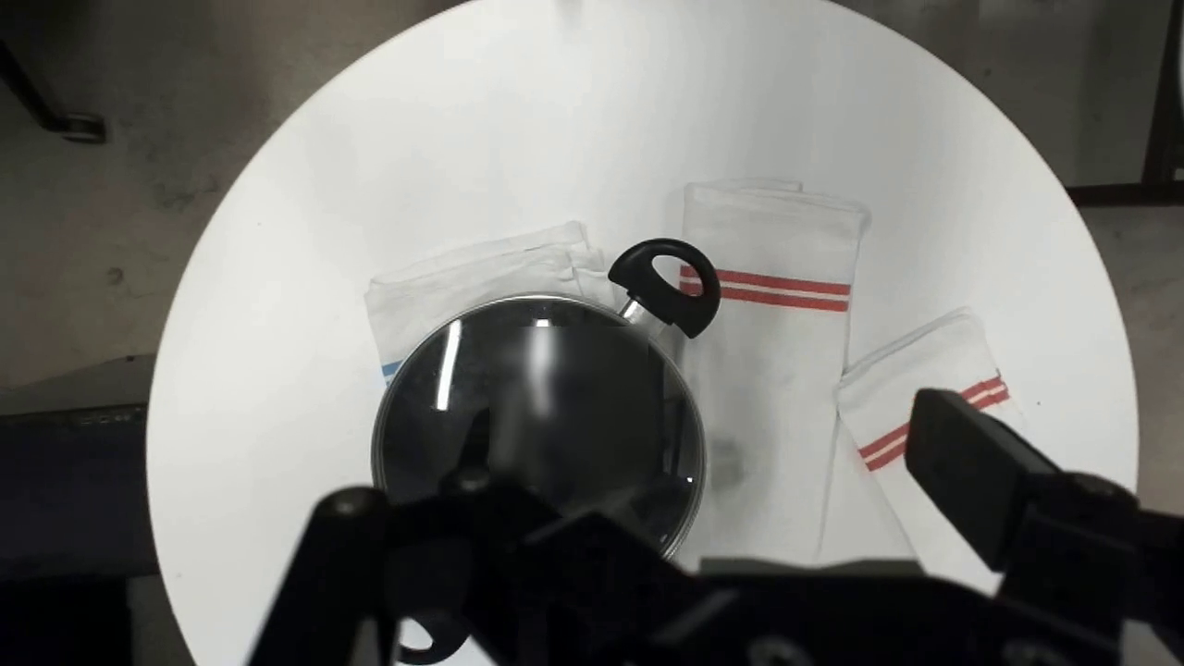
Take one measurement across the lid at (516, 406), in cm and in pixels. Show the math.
Real span ≈ 23.9 cm
Endpoints: (391, 382), (702, 442)
Span in pixels = √((702 − 391)² + (442 − 382)²) = 317 px
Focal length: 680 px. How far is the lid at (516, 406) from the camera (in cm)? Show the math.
Depth = focal length × real span ÷ span in pixels = 680 × 23.9 ÷ 317 = 51.3 cm
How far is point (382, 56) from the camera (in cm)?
58.0
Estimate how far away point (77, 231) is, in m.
1.275
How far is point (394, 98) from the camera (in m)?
0.584
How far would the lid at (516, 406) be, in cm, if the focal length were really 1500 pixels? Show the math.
Depth = focal length × real span ÷ span in pixels = 1500 × 23.9 ÷ 317 = 113.1 cm
